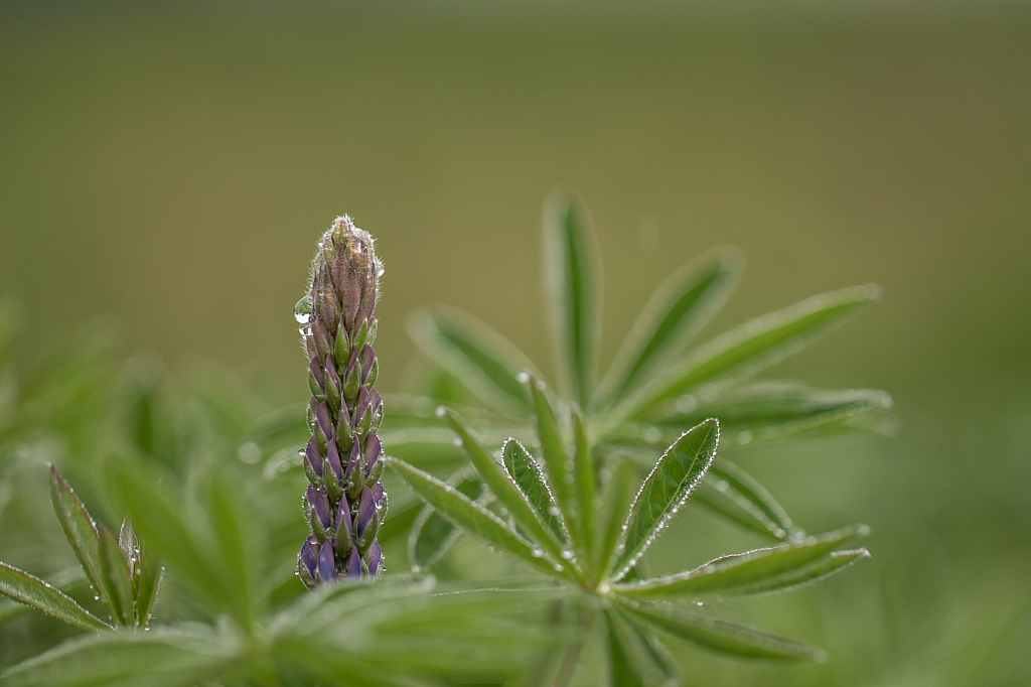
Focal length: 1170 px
The length of the purple flower bud located at (366,520) is about 0.011 metres.
The estimated width of the lupin flower bud located at (343,409) is 0.012 metres.
Edge to edge, the purple flower bud located at (366,520) spans 0.004 metres.
Lengthwise, the lupin flower bud located at (343,409) comes in at around 0.060 metres.
